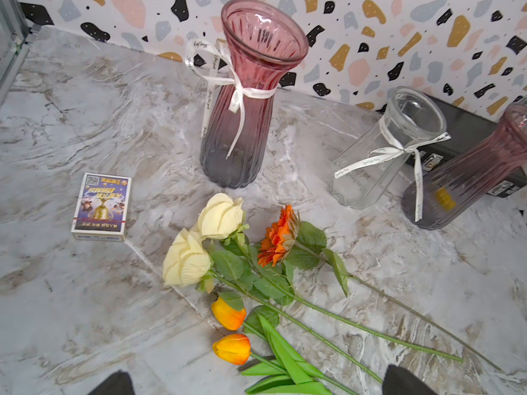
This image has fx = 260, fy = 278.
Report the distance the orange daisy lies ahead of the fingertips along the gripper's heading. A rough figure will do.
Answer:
25 cm.
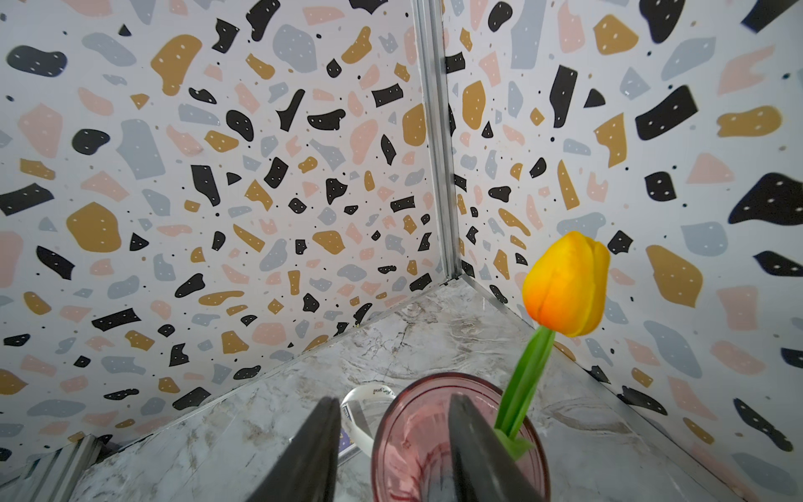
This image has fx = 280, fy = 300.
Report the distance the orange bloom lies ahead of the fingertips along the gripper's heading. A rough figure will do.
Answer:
4 cm.
